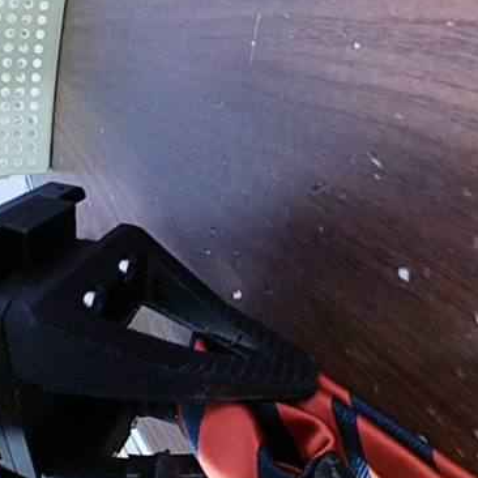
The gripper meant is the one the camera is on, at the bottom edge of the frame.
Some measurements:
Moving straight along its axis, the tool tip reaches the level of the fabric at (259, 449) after 0.8 cm.
